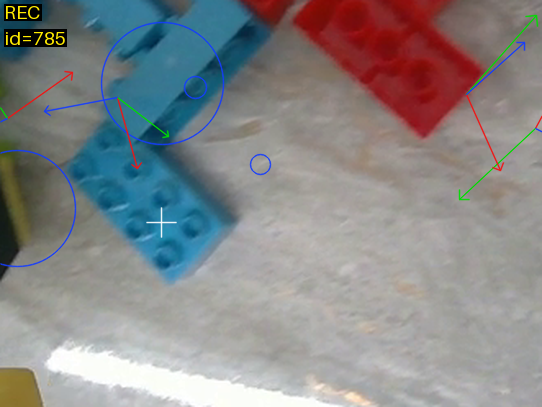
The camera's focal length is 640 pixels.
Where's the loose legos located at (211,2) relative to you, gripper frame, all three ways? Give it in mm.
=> That's 36 millimeters to the left, 22 millimeters up and 159 millimeters forward.
